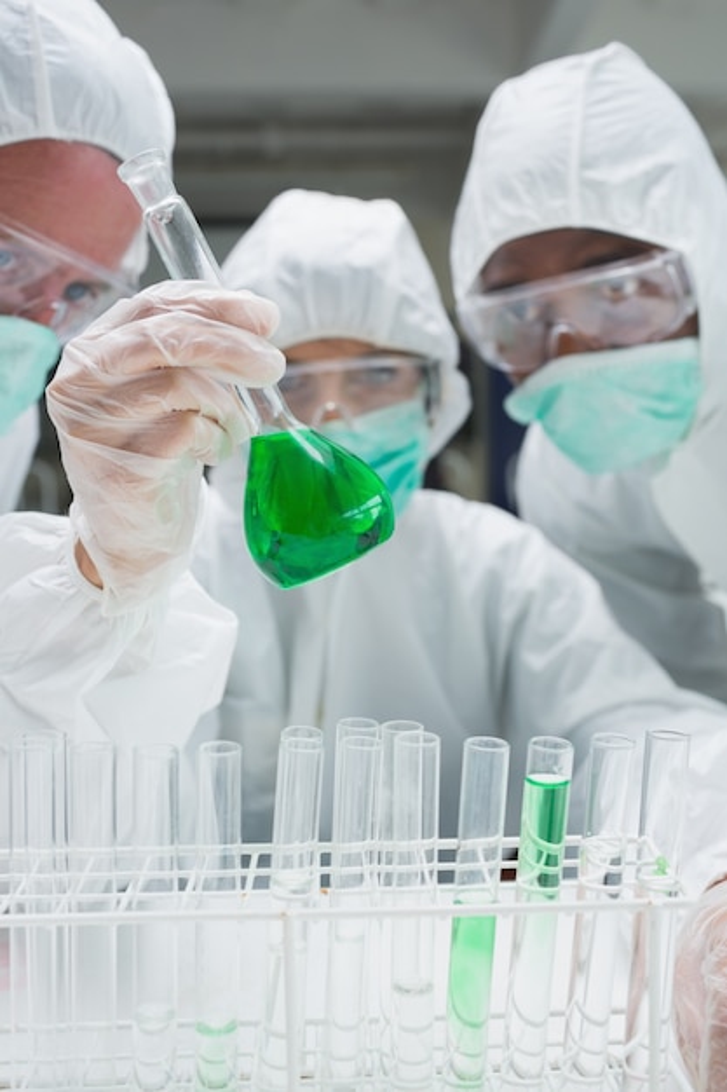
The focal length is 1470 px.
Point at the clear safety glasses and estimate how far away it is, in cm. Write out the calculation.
Position in the image: (581, 311)
Endpoints: (468, 335), (691, 286)
Apparent size = √((691 - 468)² + (335 - 286)²) = 228 px
Actual size ≈ 14.5 cm
Distance = focal length × actual size / apparent size = 1470 × 14.5 / 228 = 93.5 cm
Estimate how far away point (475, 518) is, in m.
1.04
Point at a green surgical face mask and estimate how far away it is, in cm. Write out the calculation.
Position in the image: (614, 403)
Endpoints: (513, 419), (701, 386)
Apparent size = √((701 - 513)² + (419 - 386)²) = 191 px
Actual size ≈ 12.4 cm
Distance = focal length × actual size / apparent size = 1470 × 12.4 / 191 = 95.4 cm
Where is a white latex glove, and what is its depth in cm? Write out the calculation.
Position in the image: (154, 424)
Endpoints: (105, 609), (203, 285)
Apparent size = √((203 - 105)² + (609 - 285)²) = 338 px
Actual size ≈ 14.6 cm
Distance = focal length × actual size / apparent size = 1470 × 14.6 / 338 = 63.5 cm
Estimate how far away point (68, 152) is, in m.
0.80
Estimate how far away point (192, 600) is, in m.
0.75
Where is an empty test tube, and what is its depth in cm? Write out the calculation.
Position in the image: (351, 895)
Endpoints: (344, 1084), (358, 724)
Apparent size = √((358 - 344)² + (1084 - 724)²) = 360 px
Actual size ≈ 15.1 cm
Distance = focal length × actual size / apparent size = 1470 × 15.1 / 360 = 61.7 cm
